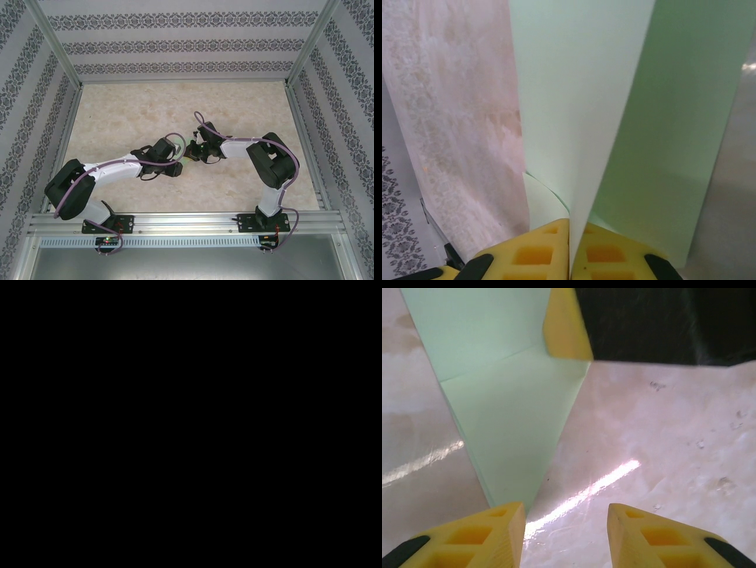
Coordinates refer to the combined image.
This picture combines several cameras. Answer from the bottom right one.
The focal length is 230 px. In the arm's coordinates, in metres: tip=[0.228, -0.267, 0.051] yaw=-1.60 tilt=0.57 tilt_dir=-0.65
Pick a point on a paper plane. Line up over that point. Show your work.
Paper plane: pixel (507, 405)
Going straight down, the gripper lands at: (542, 490)
Offset right in the picture ~ -0.020 m
Offset up in the picture ~ 0.047 m
Picture right, in the arm's axes = (cos(yaw), sin(yaw)) = (cos(-1.60), sin(-1.60)) = (-0.029, -1.000)
Picture up, in the arm's axes = (-sin(yaw), cos(yaw)) = (1.000, -0.029)
Move = offset right * picture right + offset up * picture up = -0.020 * (-0.029, -1.000) + 0.047 * (1.000, -0.029) = (0.048, 0.019) m
Target = tip + move = (0.228, -0.267) + (0.048, 0.019) = (0.276, -0.248) m
Length of the move = sqrt(0.048**2 + 0.019**2) = 0.052 m
Lined up to begin with (within 0.02 m)? 0.052 >= 0.02, so no
